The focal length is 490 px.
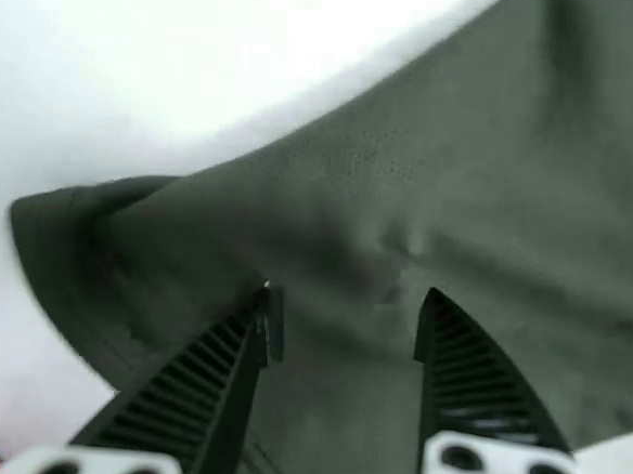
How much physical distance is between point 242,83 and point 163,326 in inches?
2.64

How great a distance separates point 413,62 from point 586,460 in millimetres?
173

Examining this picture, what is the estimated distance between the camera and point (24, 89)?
10.7 centimetres

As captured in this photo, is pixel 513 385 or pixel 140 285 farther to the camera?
pixel 140 285

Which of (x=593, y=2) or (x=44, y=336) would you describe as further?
(x=44, y=336)

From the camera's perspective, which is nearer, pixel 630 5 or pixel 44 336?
pixel 630 5

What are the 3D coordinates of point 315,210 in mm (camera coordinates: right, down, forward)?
(0, -7, 123)

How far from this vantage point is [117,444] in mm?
78

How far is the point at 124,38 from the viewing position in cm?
10.2

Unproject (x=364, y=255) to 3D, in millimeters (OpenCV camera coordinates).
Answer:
(13, 5, 132)

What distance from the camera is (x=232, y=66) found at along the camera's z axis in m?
0.106

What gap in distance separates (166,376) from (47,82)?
6.9cm

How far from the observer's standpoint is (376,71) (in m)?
0.109

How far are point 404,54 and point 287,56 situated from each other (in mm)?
25

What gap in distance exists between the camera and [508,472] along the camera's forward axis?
7.3 cm

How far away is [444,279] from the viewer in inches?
5.47

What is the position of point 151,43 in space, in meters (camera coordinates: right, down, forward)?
(-0.035, -0.041, 0.103)

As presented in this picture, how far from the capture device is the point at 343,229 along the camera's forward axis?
12.7 centimetres

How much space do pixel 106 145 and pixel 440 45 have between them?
0.260 feet

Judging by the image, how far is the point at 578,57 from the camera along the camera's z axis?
0.110 meters

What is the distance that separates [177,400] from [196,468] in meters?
0.015
